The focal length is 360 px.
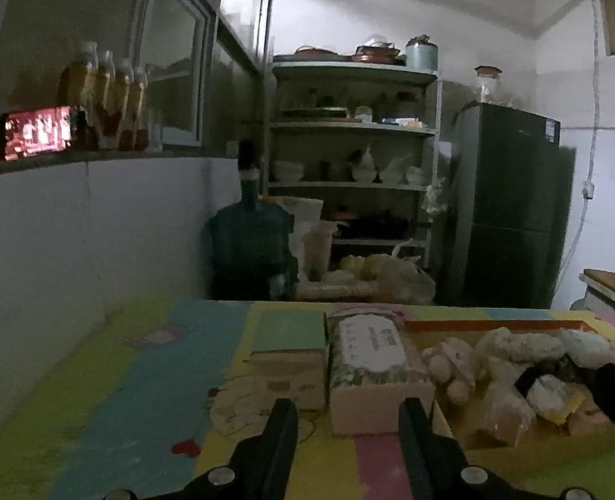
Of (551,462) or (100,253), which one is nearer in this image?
(551,462)

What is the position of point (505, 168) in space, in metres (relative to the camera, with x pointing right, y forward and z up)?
(1.089, 1.754, 0.510)

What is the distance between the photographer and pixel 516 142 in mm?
1699

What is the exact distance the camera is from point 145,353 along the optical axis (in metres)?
0.412

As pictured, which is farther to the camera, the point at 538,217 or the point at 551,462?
the point at 538,217

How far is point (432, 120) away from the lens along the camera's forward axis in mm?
1956

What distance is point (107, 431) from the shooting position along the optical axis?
265 mm

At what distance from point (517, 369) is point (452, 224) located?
1979 millimetres

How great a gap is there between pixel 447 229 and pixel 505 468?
2.155 meters

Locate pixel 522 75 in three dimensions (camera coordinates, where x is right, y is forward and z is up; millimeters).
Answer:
(1549, 2114, 1435)

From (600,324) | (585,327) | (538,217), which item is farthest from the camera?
(538,217)

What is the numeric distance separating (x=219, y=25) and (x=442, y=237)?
1812 mm

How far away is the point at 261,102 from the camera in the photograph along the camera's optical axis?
2.194 m

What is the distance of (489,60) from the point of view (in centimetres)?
211.5

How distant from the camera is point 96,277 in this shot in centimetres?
50.6

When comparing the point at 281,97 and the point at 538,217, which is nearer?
the point at 538,217

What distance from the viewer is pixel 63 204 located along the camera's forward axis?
0.421 metres

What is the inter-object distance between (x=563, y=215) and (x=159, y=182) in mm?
2224

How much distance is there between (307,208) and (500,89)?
5.776ft

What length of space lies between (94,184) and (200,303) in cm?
27.5

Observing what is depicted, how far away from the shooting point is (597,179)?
1.536m

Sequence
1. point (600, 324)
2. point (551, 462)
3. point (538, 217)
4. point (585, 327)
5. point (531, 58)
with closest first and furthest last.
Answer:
point (551, 462) → point (585, 327) → point (600, 324) → point (538, 217) → point (531, 58)

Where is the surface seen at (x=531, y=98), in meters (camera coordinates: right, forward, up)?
(1.626, 2.146, 1.257)
